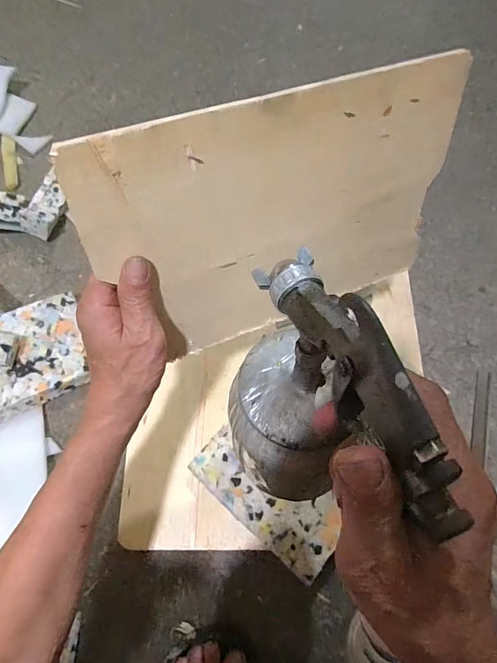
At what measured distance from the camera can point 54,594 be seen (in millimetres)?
274

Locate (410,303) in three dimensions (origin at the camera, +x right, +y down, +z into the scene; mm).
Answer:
(250, -43, 615)

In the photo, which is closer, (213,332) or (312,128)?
(312,128)

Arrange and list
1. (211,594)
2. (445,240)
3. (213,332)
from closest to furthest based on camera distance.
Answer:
(213,332)
(211,594)
(445,240)

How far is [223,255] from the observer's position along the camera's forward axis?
0.31 meters

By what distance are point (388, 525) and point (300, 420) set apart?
0.297 ft

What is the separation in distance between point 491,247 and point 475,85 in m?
0.41

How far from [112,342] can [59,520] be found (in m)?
0.13

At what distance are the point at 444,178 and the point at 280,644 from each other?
0.76 m

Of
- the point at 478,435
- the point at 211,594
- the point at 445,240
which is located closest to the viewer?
the point at 211,594

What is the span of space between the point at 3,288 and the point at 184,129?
0.52 m

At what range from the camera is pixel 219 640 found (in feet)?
1.52

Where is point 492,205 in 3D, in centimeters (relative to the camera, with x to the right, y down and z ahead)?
(43.4, -22.3, 70.8)

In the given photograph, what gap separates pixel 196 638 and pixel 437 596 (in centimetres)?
41.9

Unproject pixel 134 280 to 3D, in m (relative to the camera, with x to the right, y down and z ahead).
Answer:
(-0.079, -0.035, 0.273)

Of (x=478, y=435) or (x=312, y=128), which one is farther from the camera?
(x=478, y=435)

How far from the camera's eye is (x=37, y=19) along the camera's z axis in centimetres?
84.6

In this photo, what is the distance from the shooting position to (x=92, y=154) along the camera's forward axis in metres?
0.23

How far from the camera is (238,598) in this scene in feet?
1.59

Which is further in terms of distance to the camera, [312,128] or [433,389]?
[312,128]

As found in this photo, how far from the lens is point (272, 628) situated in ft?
1.58

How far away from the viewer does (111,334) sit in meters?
0.28

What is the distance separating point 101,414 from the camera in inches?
11.28
